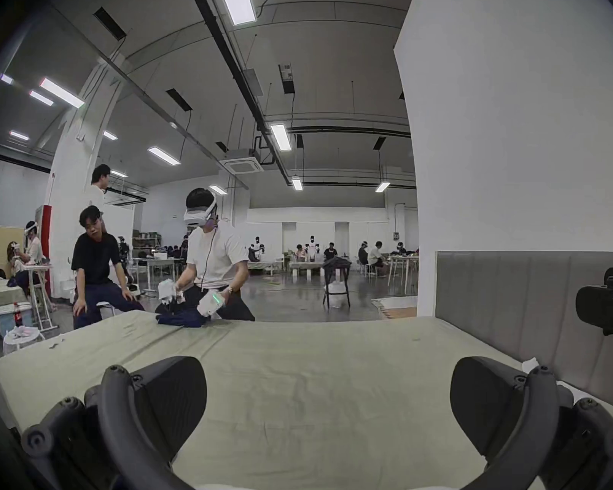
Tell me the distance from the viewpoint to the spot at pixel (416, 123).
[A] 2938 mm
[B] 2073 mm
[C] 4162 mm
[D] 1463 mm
D
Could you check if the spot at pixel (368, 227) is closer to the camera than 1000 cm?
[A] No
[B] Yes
B
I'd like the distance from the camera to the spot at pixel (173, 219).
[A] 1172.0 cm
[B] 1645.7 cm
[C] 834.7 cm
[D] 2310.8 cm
C
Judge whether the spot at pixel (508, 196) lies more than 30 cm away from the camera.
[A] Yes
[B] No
A
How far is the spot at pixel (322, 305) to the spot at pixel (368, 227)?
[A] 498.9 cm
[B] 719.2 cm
A
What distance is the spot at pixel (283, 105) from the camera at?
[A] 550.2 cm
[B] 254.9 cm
A
